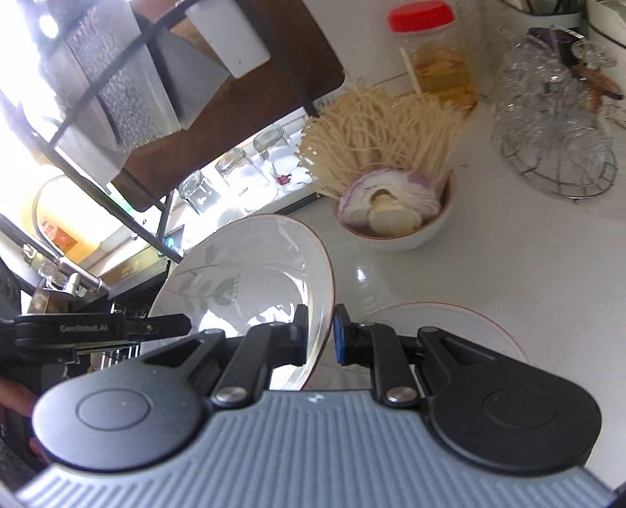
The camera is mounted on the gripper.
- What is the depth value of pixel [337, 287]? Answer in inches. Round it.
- It's about 12 in away.
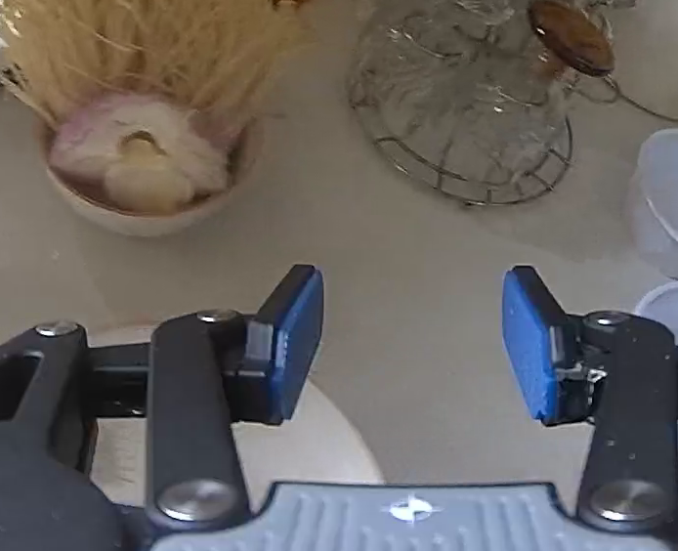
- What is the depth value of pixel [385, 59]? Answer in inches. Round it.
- It's about 16 in away.
